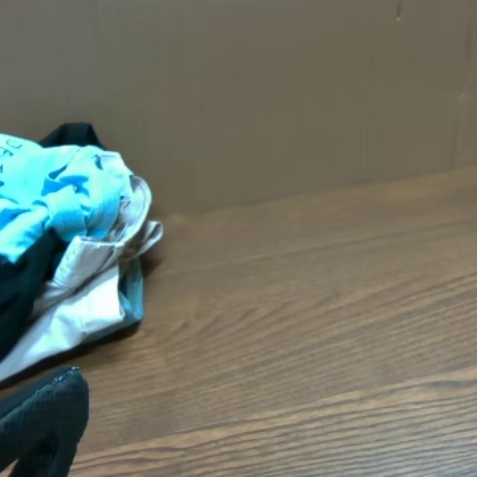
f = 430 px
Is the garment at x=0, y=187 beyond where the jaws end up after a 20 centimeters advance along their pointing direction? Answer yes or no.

Yes.

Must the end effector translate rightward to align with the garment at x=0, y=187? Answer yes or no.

No.

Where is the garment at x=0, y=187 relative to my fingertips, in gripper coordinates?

Left by 27.4 centimeters, down by 5.9 centimeters, forward by 30.6 centimeters.

